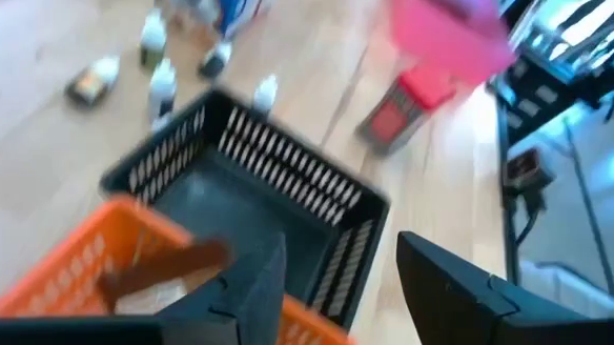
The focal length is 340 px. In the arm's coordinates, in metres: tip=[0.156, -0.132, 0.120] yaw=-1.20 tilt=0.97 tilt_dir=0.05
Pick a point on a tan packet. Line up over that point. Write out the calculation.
Tan packet: at (163, 267)
Going straight down, the gripper lands at: (234, 317)
Gap right in the image ≈ -0.049 m
Gap up in the image ≈ 0.010 m
Image right, in the arm's axes = (cos(yaw), sin(yaw)) = (cos(-1.20), sin(-1.20)) = (0.362, -0.932)
Image up, in the arm's axes = (-sin(yaw), cos(yaw)) = (0.932, 0.362)
Move = gap right · image right + gap up · image up = -0.049 · (0.362, -0.932) + 0.010 · (0.932, 0.362) = (-0.008, 0.049) m
Goal = tip + move = (0.156, -0.132) + (-0.008, 0.049) = (0.148, -0.083) m
Length of the move = √((-0.008)² + 0.049²) = 0.050 m
Already lined up (within 0.02 m)? 0.050 ≥ 0.02, so no
